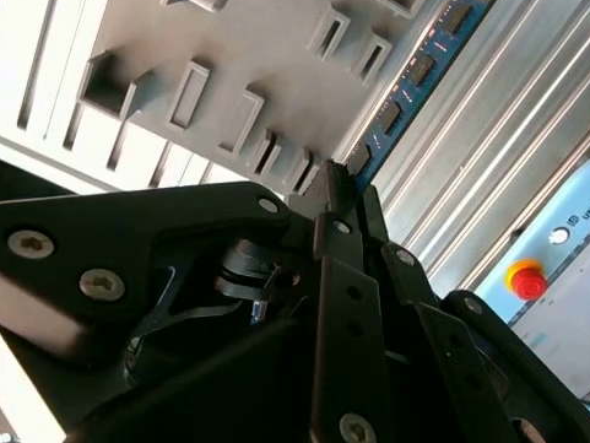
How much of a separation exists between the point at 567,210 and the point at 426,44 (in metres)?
0.32

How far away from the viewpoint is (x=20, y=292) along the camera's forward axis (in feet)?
0.23

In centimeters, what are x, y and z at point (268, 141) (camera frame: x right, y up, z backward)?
(-2.2, 6.4, -39.6)

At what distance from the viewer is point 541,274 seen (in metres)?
0.43

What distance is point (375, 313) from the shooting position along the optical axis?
0.10m

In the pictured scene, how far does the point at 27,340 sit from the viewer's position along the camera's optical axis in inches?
2.87

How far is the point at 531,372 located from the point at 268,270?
0.06 m

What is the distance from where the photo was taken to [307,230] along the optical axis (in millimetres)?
126

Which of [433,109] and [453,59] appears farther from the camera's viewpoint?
[433,109]

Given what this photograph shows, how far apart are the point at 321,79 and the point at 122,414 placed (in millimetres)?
360

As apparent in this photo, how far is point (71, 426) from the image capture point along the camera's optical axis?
0.07m

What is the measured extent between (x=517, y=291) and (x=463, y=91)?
0.19 meters

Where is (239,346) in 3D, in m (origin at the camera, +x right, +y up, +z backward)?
(-0.009, -0.021, -0.081)

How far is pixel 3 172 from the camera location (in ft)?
4.33

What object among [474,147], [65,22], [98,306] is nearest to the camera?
[98,306]

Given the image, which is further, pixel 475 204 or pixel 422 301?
pixel 475 204

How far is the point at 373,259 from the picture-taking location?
13.1 centimetres

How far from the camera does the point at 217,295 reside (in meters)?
0.11

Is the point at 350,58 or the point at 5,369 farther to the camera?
the point at 350,58

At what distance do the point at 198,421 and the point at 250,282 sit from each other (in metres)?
0.05

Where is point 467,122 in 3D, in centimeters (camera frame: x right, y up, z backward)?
(14.8, 8.5, -41.3)

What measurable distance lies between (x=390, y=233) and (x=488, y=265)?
0.11 metres

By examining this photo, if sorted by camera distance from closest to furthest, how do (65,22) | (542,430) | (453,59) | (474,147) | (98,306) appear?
1. (98,306)
2. (542,430)
3. (453,59)
4. (65,22)
5. (474,147)
